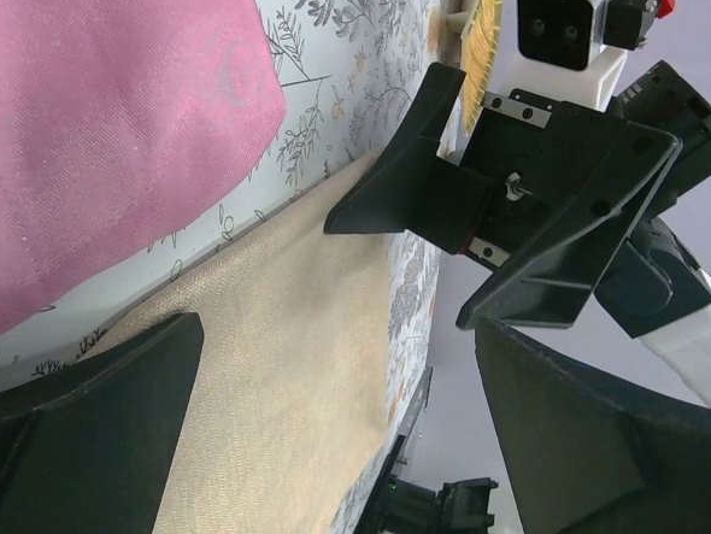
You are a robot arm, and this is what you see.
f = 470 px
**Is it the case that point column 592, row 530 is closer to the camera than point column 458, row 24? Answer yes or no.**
Yes.

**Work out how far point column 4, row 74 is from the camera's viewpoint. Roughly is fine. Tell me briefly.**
Point column 4, row 74 sits about 0.07 m away.

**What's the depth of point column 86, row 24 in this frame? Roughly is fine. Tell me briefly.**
Approximately 0.08 m.

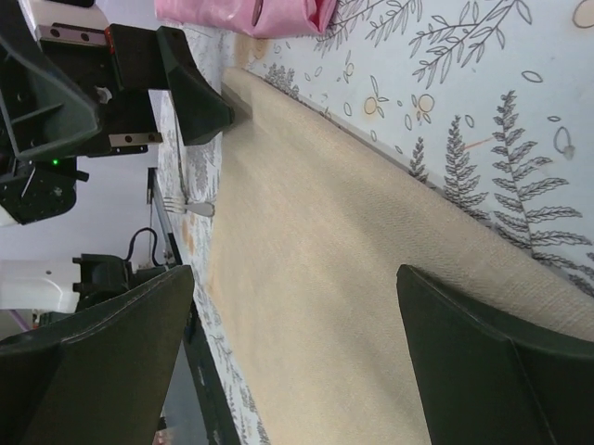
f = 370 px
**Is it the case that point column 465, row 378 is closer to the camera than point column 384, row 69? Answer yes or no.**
Yes.

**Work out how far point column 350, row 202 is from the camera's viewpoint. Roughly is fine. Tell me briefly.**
Point column 350, row 202 sits about 0.18 m away.

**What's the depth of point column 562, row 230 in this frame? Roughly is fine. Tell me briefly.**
Approximately 0.10 m.

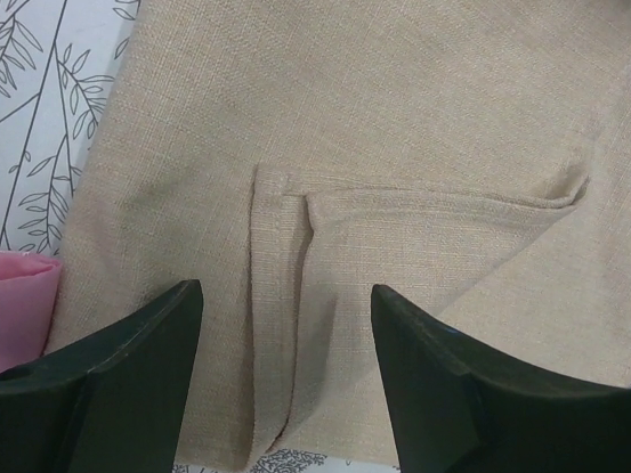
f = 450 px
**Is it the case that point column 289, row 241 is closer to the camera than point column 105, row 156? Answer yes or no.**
No.

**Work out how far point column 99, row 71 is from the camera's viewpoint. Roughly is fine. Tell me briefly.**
Point column 99, row 71 sits about 0.14 m away.

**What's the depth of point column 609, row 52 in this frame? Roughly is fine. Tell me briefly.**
Approximately 0.21 m.

